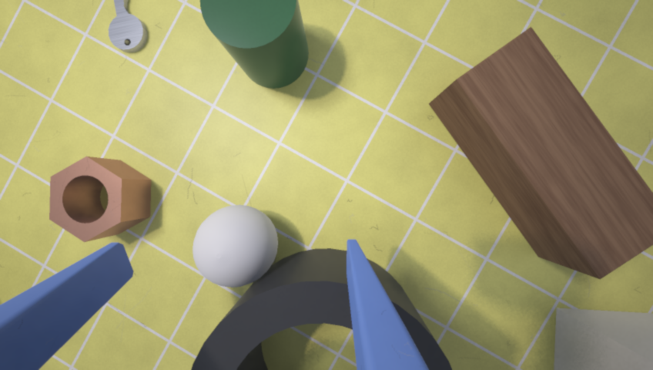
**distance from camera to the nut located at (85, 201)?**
13.9 cm

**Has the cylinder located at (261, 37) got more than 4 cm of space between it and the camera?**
Yes

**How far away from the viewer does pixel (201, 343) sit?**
14.5 cm

